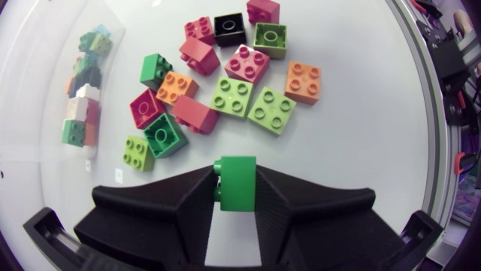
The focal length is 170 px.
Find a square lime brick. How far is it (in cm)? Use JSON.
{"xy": [273, 108], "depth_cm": 13.9}
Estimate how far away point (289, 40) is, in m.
0.17
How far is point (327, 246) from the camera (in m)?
0.03
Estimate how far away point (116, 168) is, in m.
0.18
